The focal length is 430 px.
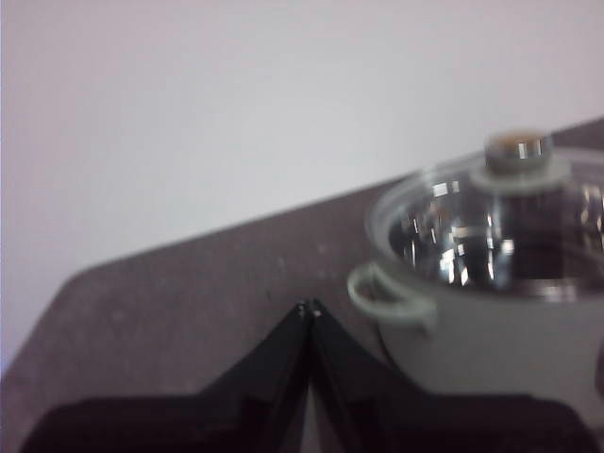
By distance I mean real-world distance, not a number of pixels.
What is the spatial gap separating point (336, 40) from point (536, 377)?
64.5 centimetres

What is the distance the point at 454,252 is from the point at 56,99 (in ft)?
2.18

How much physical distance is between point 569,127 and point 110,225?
93.1 cm

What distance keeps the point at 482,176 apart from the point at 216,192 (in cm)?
56.7

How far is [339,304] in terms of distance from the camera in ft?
1.70

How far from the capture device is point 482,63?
817 mm

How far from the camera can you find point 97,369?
513 millimetres

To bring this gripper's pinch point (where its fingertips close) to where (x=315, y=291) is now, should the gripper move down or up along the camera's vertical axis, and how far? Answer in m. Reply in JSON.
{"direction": "down", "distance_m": 0.057}

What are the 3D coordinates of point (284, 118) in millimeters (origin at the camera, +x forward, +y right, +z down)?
(787, -44, -200)

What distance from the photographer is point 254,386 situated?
0.08 meters

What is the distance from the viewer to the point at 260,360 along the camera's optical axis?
0.303 feet

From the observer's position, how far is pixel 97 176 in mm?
758

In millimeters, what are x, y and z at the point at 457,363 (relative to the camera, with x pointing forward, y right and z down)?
(296, 102, 94)

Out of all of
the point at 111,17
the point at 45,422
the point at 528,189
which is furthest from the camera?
the point at 111,17

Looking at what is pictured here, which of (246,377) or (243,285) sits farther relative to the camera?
(243,285)

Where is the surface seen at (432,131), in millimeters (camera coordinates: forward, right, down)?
(856, 247, -190)

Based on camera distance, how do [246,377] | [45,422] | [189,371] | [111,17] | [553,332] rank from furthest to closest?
[111,17] > [189,371] > [553,332] > [246,377] > [45,422]

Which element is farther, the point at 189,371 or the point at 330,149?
the point at 330,149

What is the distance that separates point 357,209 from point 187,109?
34.4 centimetres

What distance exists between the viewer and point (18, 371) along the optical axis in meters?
0.55

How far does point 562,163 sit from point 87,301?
2.195 feet

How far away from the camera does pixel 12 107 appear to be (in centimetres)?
69.4

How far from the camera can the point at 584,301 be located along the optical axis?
24.0 centimetres

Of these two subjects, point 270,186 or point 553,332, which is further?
point 270,186

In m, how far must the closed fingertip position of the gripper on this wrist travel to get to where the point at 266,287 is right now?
0.47

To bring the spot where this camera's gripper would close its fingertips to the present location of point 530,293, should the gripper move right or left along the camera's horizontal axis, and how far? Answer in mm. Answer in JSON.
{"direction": "right", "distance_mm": 128}

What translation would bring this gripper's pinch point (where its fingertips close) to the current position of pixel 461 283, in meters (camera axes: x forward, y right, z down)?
(0.139, 0.096, 0.009)
